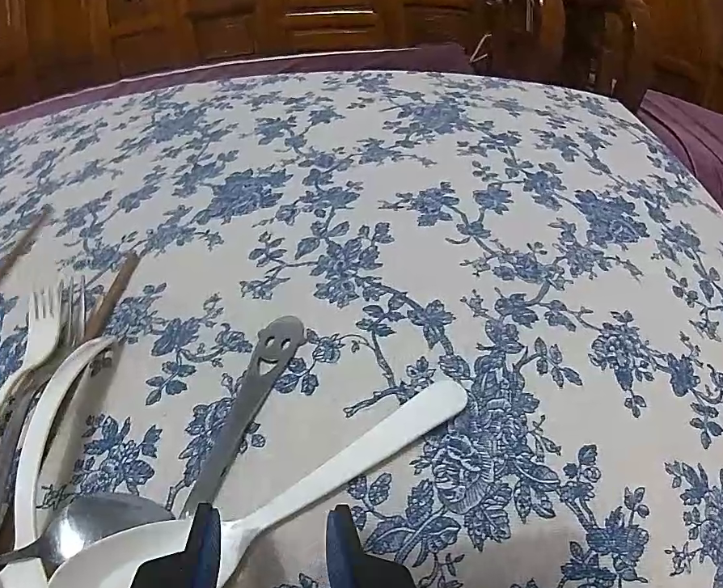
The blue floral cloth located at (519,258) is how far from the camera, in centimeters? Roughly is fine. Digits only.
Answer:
25
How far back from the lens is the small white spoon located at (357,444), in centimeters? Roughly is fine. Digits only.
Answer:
17
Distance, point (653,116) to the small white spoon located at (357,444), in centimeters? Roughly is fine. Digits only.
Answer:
82
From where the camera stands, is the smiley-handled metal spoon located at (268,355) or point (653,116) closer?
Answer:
smiley-handled metal spoon located at (268,355)
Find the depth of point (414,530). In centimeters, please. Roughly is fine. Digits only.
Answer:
14
